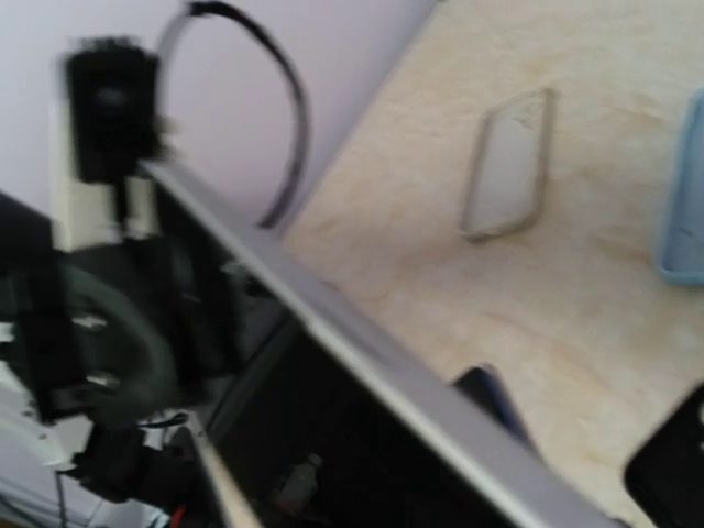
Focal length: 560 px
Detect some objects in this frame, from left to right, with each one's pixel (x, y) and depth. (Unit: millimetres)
- black phone case: [664, 477], 253 mm
- light blue phone case: [680, 259], 310 mm

